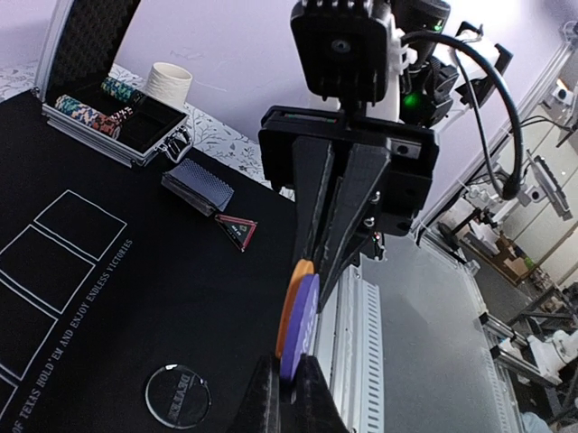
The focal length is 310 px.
Operator: Between point 40,378 and point 131,230, which is nearer the lens? Return JSON.
Robot: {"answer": "point 40,378"}
Operator: Tell me how far into the scene point 142,250 sits, measured from the camera. Answer in inches. Return JSON.
Robot: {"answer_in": 13.0}
Operator: How much further from the camera does point 188,186 appear to be than point 382,156 (inches)? Return JSON.
Robot: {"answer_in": 11.1}
Operator: What's the distance to point 247,301 from the camera position (inches)? Return JSON.
Robot: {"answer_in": 14.1}
Operator: Please verify whether the lens is less than 40 in from point 78,117. Return JSON.
Robot: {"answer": true}
Operator: Distance between point 247,301 and point 40,378 please
Answer in inches. Return JSON.
Robot: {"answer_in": 9.7}
